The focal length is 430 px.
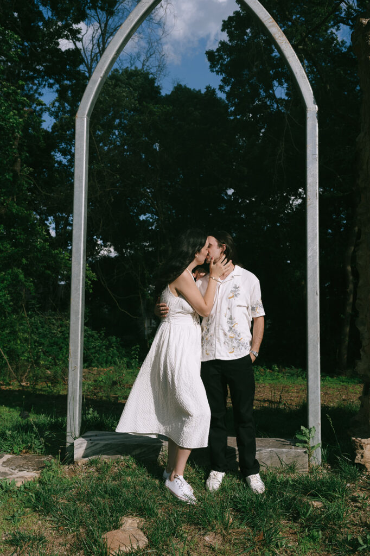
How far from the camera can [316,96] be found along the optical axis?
37.8ft

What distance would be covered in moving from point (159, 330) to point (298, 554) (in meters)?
1.60

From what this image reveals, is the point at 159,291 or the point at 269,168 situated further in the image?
the point at 269,168

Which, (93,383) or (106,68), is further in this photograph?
(93,383)

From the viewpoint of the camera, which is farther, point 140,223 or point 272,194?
point 140,223

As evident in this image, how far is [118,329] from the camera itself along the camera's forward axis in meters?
15.6

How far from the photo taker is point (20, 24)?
1093cm

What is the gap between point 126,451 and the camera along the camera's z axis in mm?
3510

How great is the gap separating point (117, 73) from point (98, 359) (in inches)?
475

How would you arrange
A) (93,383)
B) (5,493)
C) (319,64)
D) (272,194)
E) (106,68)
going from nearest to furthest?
1. (5,493)
2. (106,68)
3. (93,383)
4. (319,64)
5. (272,194)

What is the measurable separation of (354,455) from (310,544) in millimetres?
1094

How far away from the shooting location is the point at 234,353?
3072 millimetres

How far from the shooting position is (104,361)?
11.2m

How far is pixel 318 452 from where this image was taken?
3334 mm

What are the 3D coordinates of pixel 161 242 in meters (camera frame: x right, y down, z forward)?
(-0.79, -1.17, 14.43)

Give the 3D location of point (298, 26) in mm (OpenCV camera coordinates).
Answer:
(2608, -5797, 9914)

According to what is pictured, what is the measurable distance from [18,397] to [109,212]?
7.40 metres

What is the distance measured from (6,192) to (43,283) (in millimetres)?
4015

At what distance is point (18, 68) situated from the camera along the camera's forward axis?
12008 millimetres

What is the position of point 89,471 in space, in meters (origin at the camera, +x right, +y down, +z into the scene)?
(-0.73, 1.47, 3.29)

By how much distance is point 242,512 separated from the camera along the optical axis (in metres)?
2.69

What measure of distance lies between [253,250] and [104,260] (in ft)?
17.1

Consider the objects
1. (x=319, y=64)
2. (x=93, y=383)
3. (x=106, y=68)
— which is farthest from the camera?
(x=319, y=64)
